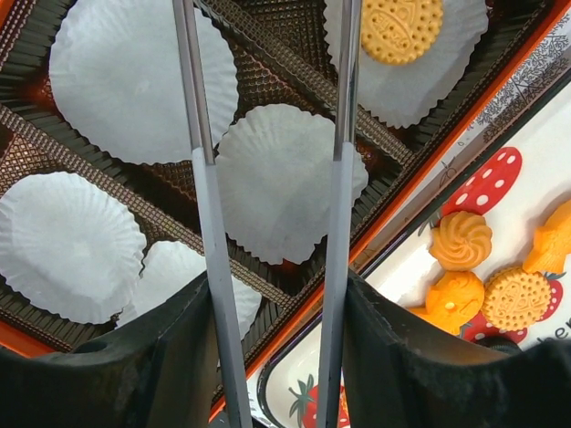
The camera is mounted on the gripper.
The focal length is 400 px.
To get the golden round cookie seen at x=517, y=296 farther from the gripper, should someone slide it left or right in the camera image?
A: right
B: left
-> A: right
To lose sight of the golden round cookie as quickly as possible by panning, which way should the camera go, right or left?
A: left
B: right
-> A: left
